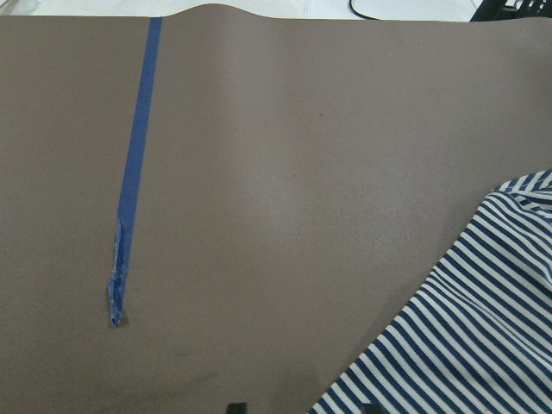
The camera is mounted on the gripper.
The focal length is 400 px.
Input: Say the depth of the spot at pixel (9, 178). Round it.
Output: approx. 23 centimetres
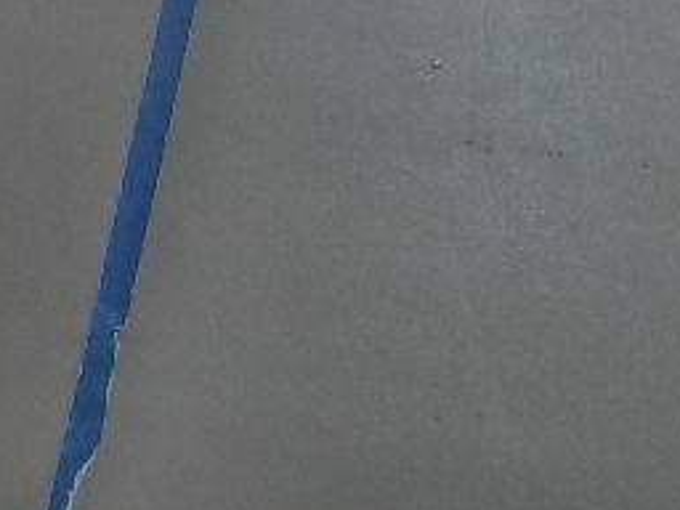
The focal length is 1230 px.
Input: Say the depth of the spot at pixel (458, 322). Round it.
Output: approx. 33 centimetres
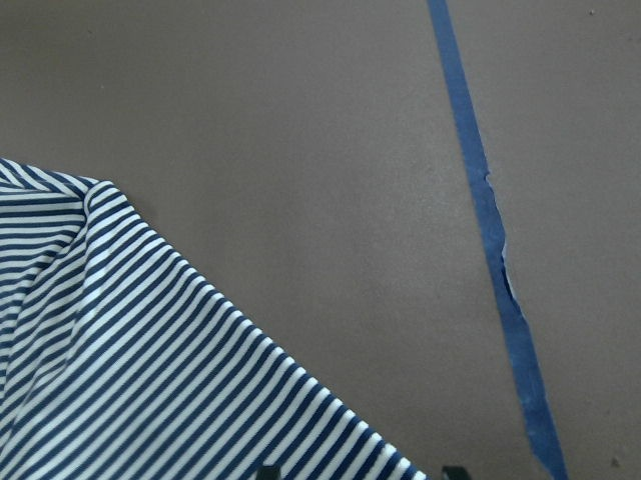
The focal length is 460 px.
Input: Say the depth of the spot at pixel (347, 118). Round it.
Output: approx. 24 centimetres
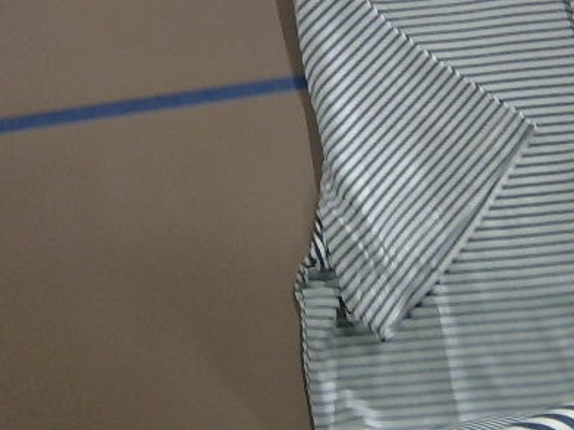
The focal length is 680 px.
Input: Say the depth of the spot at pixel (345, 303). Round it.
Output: approx. 41 centimetres
